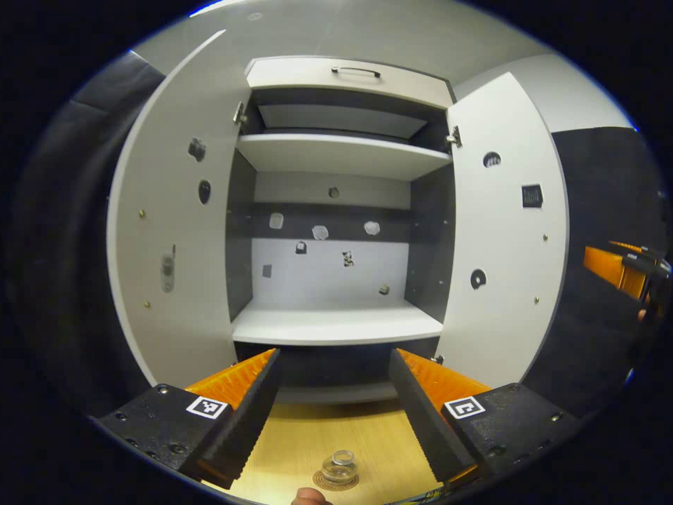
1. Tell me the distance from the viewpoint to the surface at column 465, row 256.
Roughly 14.8 inches from the viewpoint.
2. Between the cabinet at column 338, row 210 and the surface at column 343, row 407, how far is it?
roughly 24.7 inches
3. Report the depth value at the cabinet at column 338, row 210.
I'd estimate 25.0 inches.
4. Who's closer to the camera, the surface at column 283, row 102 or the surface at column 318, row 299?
The surface at column 283, row 102 is in front.
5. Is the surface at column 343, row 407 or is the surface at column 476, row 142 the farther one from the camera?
The surface at column 343, row 407 is the more distant one.
